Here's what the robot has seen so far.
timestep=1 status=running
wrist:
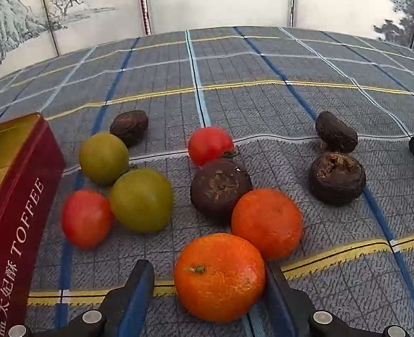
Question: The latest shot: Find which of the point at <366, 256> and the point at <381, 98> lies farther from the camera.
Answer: The point at <381, 98>.

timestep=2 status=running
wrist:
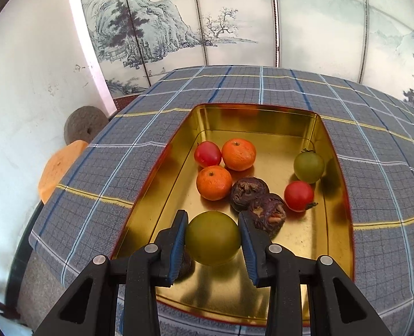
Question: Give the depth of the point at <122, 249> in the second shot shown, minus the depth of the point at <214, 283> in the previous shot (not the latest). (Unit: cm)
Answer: 2.7 cm.

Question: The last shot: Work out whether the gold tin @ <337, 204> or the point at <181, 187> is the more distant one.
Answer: The point at <181, 187>.

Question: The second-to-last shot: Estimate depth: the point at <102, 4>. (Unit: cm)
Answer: 76.1 cm.

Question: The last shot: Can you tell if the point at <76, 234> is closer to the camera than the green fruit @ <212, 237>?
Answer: No.

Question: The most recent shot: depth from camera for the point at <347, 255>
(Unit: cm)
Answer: 8.6 cm.

